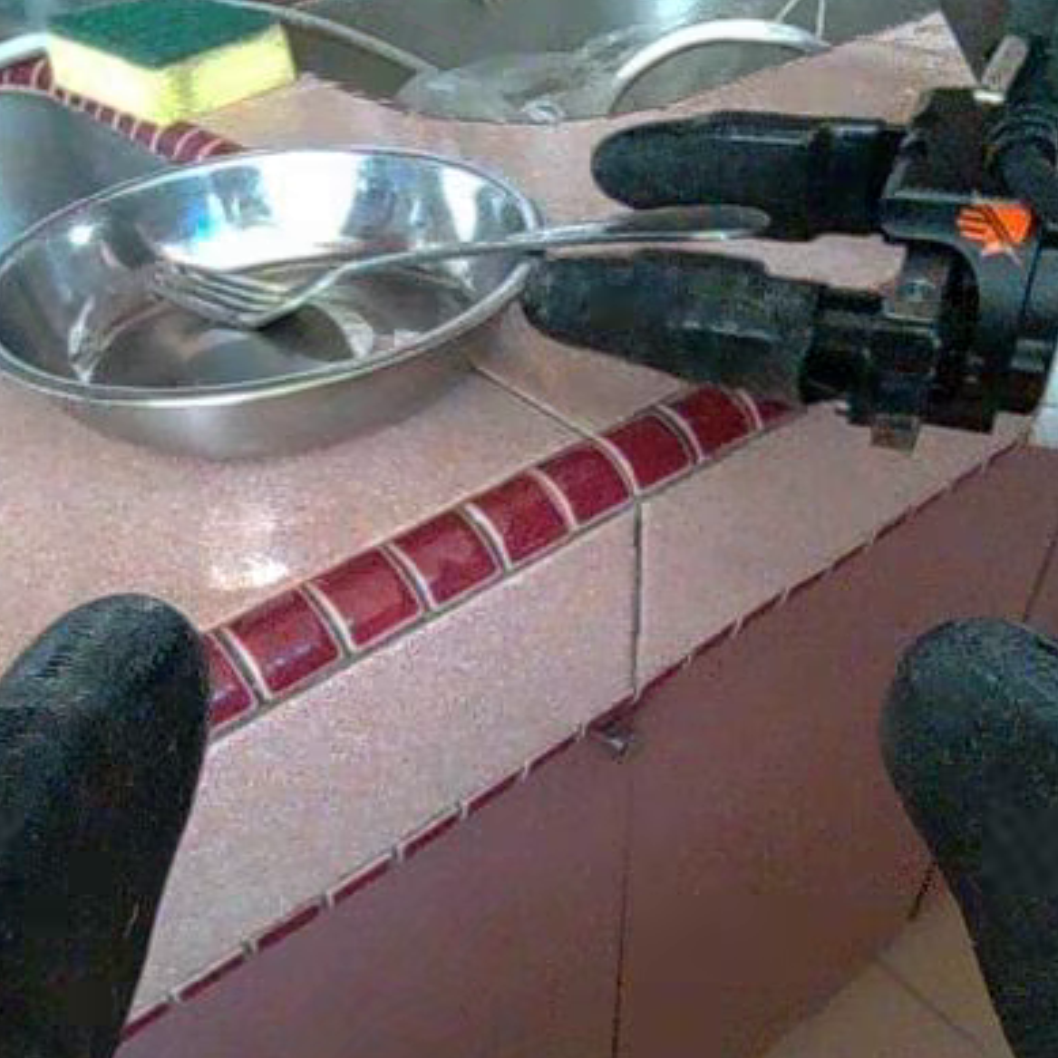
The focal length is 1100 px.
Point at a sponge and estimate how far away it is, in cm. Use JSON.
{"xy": [164, 55], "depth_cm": 44.3}
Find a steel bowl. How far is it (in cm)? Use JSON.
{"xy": [243, 417], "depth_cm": 23.9}
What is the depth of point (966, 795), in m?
0.088
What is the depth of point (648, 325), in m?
0.223
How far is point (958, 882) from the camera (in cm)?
8.8
